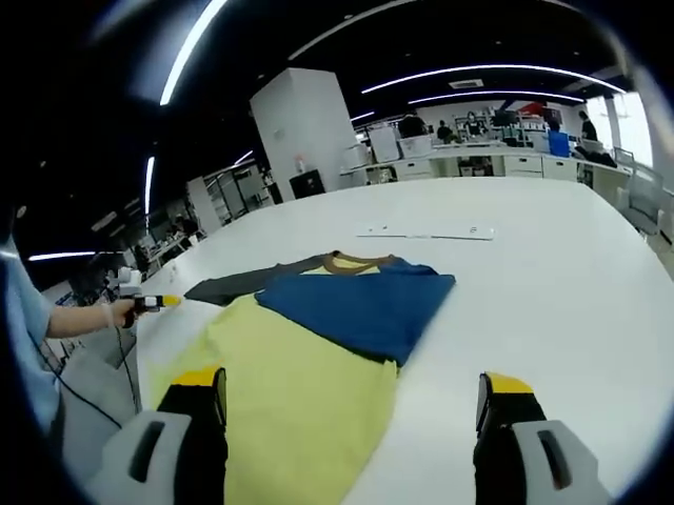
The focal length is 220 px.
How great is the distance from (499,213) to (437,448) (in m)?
0.481

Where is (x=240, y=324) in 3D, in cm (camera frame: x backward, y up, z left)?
(-31.1, -8.8, 16.8)

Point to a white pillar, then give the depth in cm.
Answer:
(305, 132), 243.1 cm

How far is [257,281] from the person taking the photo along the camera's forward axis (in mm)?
448

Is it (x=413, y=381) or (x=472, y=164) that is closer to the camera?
(x=413, y=381)

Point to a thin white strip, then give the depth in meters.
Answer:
(427, 229), 0.431 meters

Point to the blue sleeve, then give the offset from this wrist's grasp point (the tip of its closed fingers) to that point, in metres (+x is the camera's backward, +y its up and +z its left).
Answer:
(358, 305), offset (-0.151, 0.008, -0.002)

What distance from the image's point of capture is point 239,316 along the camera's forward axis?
330mm

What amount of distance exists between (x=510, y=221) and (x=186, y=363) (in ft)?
2.119

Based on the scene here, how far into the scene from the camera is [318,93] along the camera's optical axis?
2.412m

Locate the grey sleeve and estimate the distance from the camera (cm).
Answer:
(248,284), 44.9 cm

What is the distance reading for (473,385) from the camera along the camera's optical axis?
0.150 m

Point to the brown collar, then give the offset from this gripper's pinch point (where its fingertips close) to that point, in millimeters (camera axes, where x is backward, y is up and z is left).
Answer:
[353, 263], offset (-259, 64, 2)

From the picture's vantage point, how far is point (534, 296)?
19.9cm

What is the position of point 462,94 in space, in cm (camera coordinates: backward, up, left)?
(-387.1, 457.0, -300.1)

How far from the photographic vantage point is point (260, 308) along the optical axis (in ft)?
1.107

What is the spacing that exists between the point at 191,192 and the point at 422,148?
555.0cm

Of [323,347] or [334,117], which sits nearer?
[323,347]

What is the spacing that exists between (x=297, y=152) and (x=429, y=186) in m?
2.489

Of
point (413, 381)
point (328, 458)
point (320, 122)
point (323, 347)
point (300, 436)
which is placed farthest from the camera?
point (320, 122)

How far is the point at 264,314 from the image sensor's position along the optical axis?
323mm

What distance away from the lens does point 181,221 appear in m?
4.199
